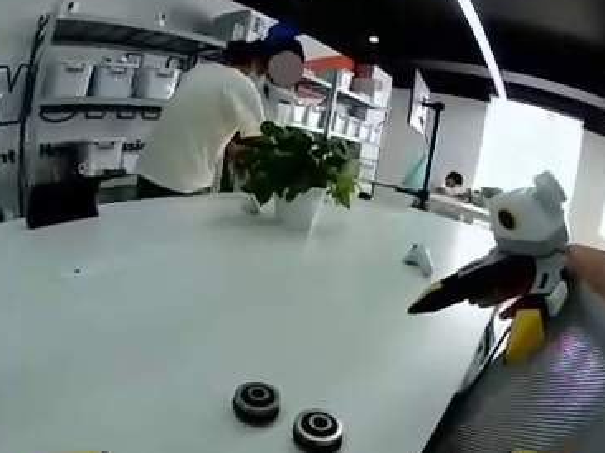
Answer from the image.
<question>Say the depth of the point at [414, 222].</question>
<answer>150.6 centimetres or so.</answer>
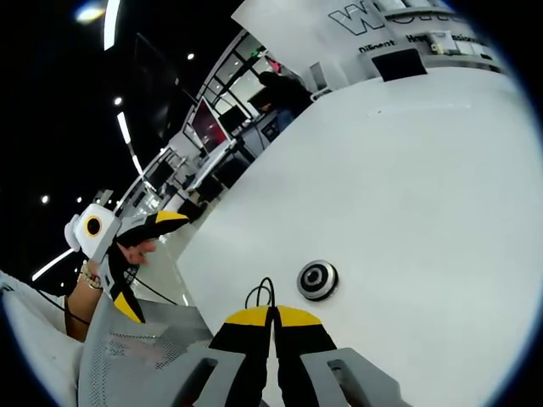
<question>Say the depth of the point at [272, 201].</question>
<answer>37.0 centimetres or so.</answer>
